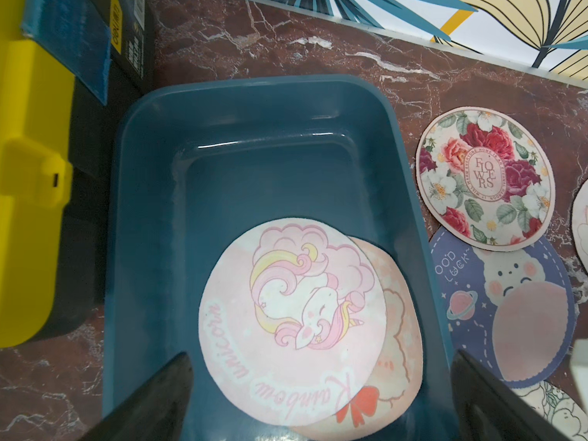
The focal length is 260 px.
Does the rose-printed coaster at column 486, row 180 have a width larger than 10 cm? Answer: yes
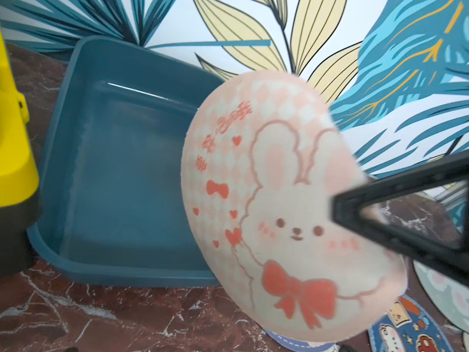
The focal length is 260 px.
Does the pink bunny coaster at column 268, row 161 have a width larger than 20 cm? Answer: no
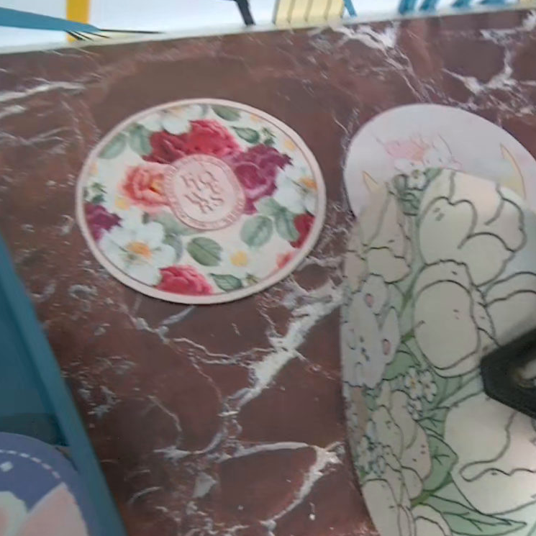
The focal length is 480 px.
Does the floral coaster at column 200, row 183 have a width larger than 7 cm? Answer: yes
